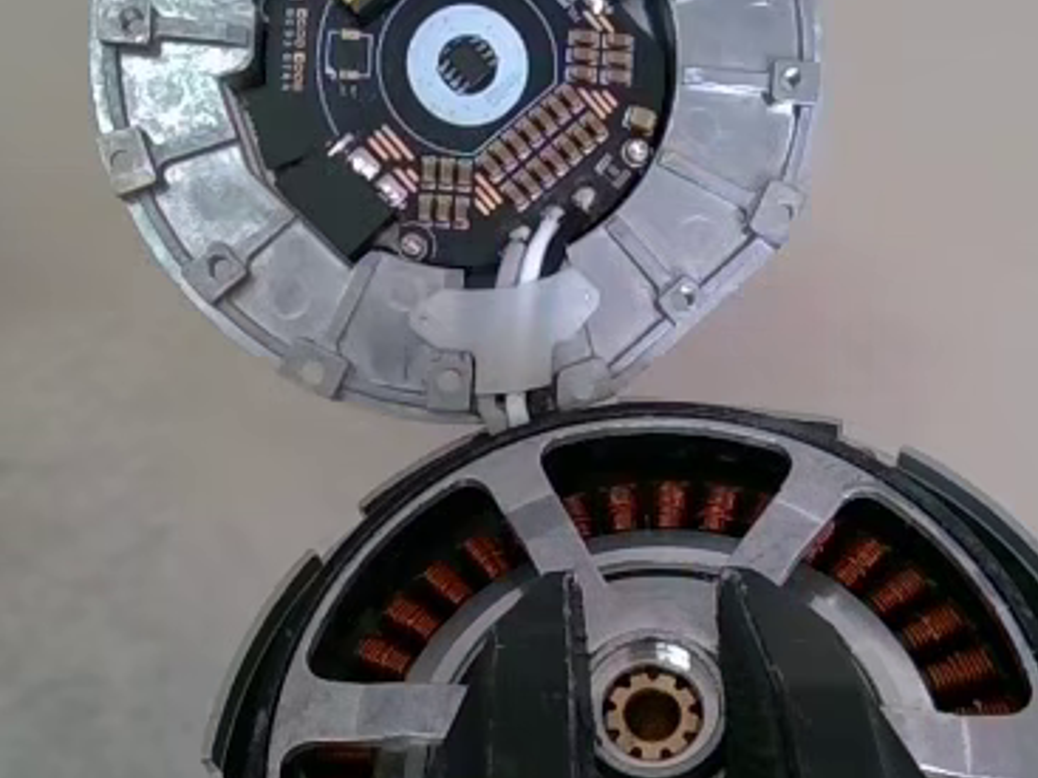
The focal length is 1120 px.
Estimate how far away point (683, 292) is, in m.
0.123
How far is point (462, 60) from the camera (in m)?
0.123
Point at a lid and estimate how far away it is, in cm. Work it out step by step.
Position in the image: (462, 38)
Endpoints: (94, 97), (818, 97)
Span in the image = 818 - 94 = 724 px
Real span ≈ 7.9 cm
Depth = focal length × real span / span in the image = 1120 × 7.9 / 724 = 12.2 cm
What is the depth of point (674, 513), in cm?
11.1
